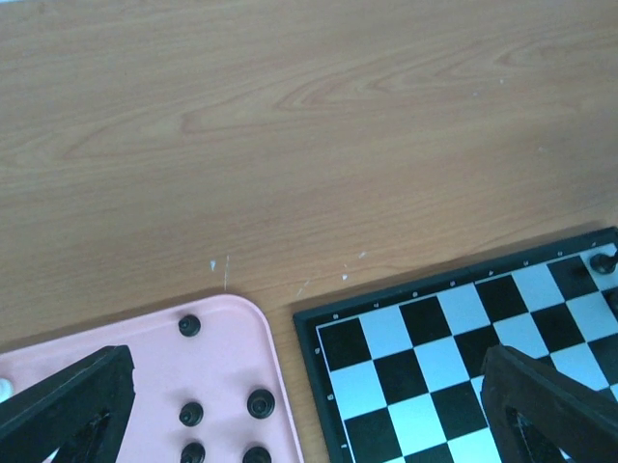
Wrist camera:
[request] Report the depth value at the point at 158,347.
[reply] 277 millimetres
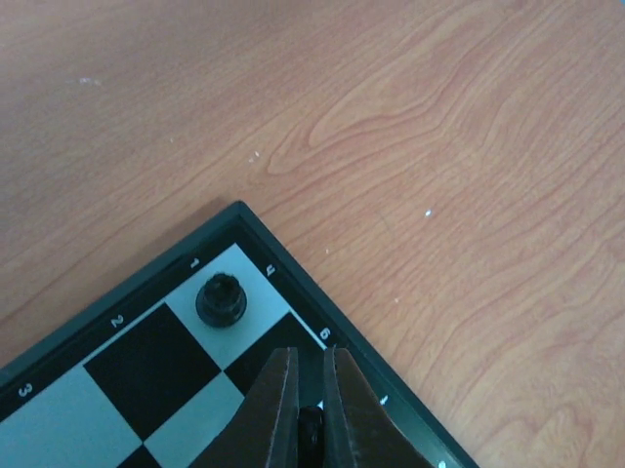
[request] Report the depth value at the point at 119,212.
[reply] 156 millimetres
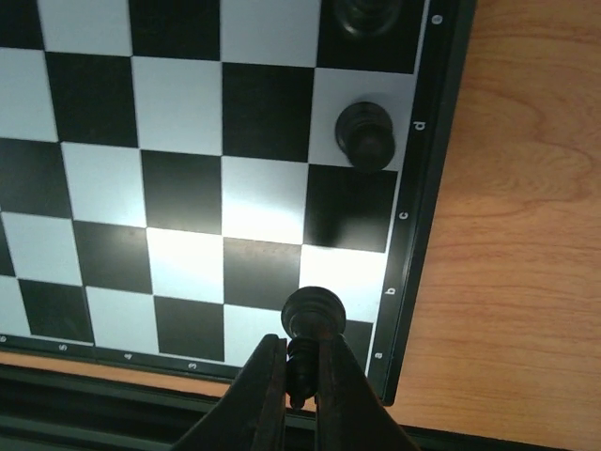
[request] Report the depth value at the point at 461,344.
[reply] 169 millimetres
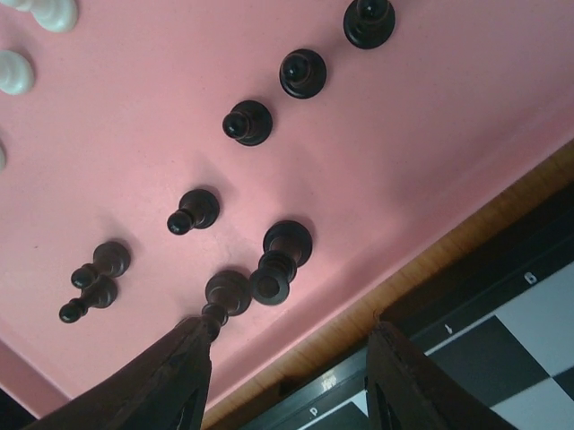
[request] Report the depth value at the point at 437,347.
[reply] 125 millimetres
